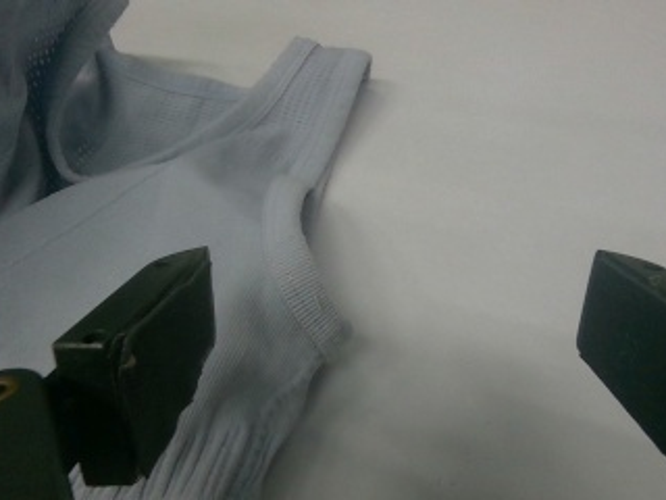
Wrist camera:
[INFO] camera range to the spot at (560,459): 13.7 centimeters
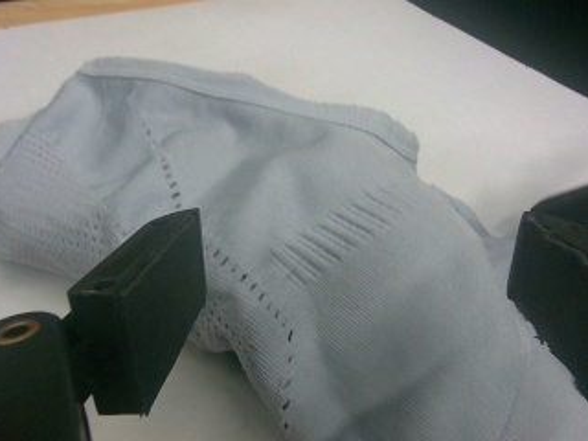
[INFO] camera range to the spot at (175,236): 8.9 centimeters
